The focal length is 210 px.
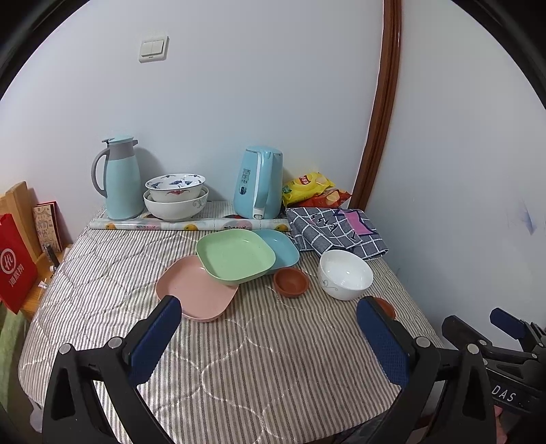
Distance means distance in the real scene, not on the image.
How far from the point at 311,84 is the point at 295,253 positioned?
558 mm

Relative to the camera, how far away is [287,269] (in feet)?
1.39

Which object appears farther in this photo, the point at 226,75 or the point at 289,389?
the point at 226,75

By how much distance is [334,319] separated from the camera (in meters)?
0.37

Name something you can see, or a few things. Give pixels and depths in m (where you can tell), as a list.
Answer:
- white bowl (345, 273): 0.447 m
- red bag (15, 263)
- pink plate (195, 290): 0.371 m
- blue plate (282, 249): 0.509 m
- green plate (235, 256): 0.427 m
- blue kettle (259, 183): 0.499 m

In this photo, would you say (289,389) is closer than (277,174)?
Yes

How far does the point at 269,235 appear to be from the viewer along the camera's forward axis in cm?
53.4

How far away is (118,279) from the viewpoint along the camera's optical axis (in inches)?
13.95

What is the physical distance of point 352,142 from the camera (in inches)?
27.46

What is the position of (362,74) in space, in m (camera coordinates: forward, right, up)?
(0.544, 0.342, 0.601)

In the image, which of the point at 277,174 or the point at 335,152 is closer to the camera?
the point at 277,174

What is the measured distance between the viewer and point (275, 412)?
8.50 inches

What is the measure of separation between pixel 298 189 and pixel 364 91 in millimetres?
476

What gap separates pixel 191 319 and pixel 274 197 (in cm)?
40.2

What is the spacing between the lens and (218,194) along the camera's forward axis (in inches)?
27.64

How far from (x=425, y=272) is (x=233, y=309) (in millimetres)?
563

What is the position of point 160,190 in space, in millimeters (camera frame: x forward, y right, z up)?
(474, -278, 119)

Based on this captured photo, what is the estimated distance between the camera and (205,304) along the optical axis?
352mm
